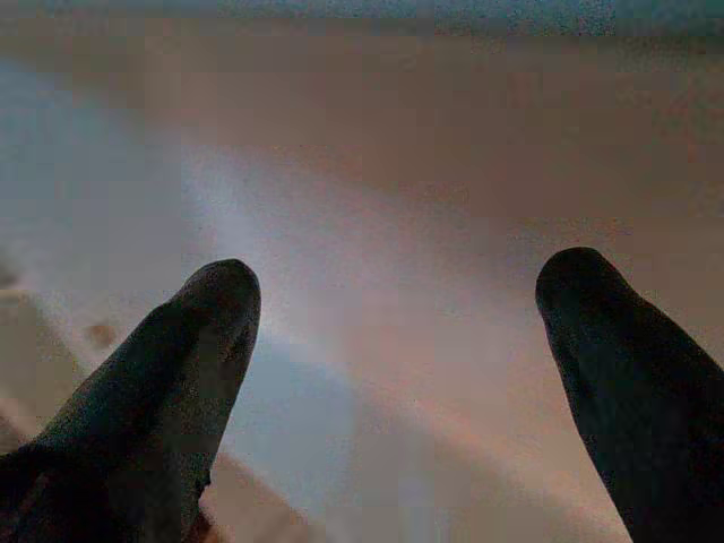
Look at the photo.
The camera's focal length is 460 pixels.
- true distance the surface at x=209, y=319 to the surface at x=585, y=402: 6.6 cm.
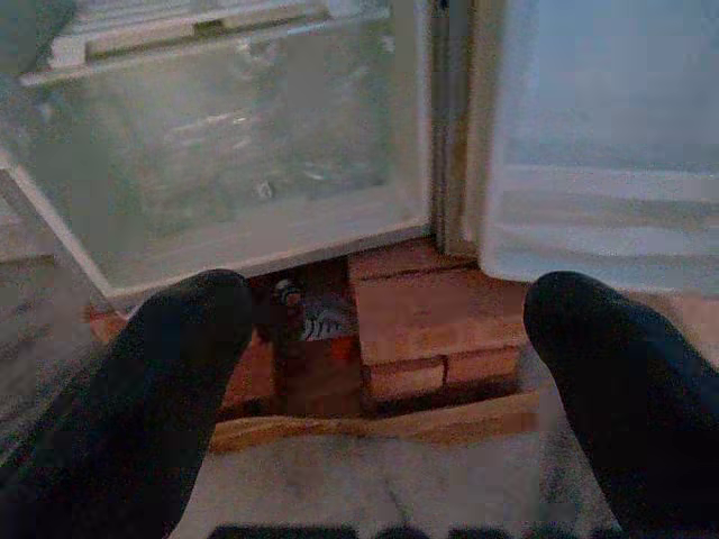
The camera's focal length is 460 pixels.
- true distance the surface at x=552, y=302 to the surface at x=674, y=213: 35.5 cm.
